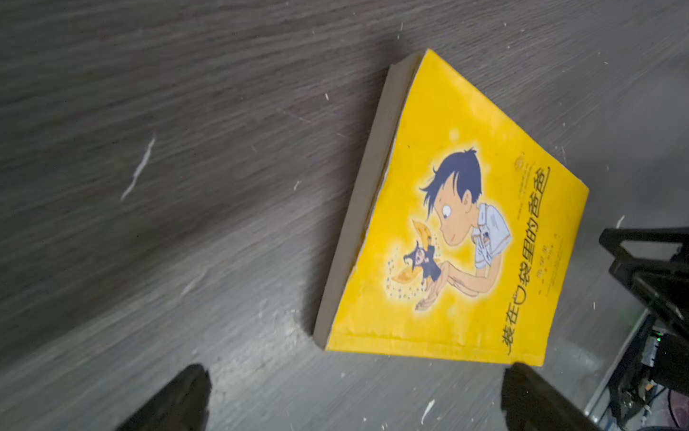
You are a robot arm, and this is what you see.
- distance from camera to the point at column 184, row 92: 12.2 cm.
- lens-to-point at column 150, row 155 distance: 12.0 cm.
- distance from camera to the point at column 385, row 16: 16.4 cm.
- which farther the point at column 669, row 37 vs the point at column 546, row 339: The point at column 669, row 37.
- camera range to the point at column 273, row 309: 15.2 cm.
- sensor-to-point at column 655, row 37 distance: 35.5 cm.
